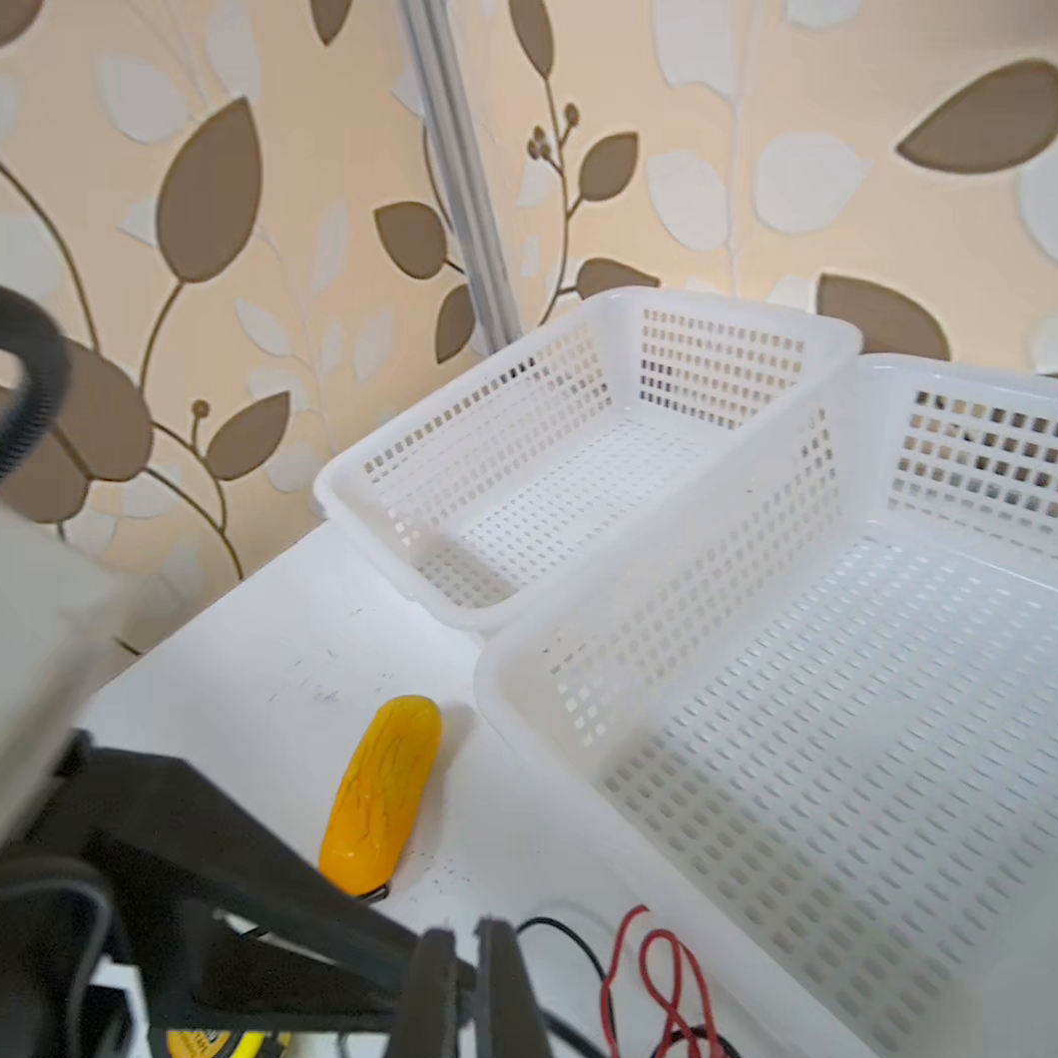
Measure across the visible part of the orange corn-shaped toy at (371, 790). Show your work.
True size ≈ 4.8 cm
Endpoints: (343, 781), (418, 806)
Size in pixels = √((418 − 343)² + (806 − 781)²) = 79 px
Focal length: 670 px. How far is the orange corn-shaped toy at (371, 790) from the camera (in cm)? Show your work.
Depth = focal length × true size / size in pixels = 670 × 4.8 / 79 = 40.7 cm
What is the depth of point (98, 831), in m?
0.12
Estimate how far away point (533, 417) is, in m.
0.62
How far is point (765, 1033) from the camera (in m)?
0.30
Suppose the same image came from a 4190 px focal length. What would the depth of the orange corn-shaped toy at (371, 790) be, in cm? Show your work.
Depth = focal length × true size / size in pixels = 4190 × 4.8 / 79 = 254.6 cm
